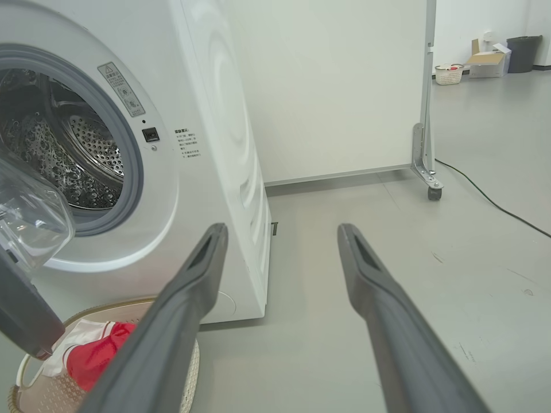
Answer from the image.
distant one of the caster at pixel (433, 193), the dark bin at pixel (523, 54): dark bin
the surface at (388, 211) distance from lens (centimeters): 97
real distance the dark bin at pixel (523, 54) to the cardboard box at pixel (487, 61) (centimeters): 31
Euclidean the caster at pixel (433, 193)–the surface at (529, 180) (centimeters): 35
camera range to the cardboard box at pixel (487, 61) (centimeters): 250
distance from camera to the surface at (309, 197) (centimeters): 116
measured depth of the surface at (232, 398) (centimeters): 52
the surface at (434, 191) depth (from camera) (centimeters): 97
